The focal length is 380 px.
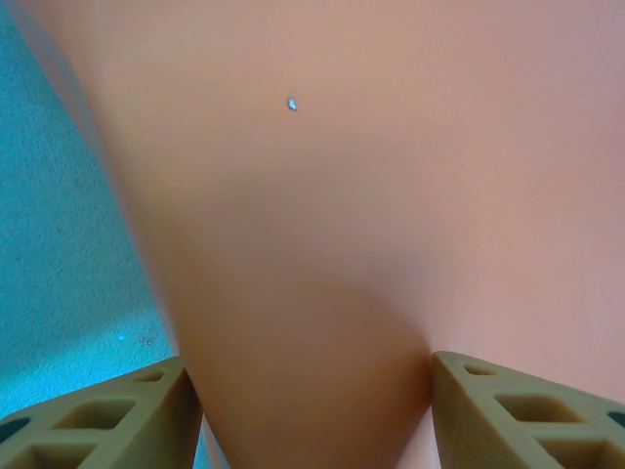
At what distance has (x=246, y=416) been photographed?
84 mm

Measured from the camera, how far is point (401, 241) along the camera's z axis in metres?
0.092

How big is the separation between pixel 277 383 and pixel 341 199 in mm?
43

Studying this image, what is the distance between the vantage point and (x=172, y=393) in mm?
76

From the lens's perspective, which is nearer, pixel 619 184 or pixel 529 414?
pixel 529 414

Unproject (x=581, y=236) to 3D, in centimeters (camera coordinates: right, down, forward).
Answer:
(8.3, 0.1, 11.4)

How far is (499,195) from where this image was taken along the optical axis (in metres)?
0.102

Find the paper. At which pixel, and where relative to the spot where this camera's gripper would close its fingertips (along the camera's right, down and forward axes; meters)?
(322, 225), offset (0.002, -0.036, -0.008)

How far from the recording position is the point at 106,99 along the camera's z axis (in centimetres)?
7.4

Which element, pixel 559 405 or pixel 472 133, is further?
pixel 472 133

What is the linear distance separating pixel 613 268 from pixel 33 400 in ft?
0.587

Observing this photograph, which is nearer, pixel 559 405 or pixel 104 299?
pixel 559 405

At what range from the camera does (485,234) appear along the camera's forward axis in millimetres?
101

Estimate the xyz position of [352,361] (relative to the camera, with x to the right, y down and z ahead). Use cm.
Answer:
(1.0, 3.0, 8.9)

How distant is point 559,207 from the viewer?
4.35 inches

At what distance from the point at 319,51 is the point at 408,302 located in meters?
0.062

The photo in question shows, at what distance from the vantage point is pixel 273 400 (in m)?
0.084
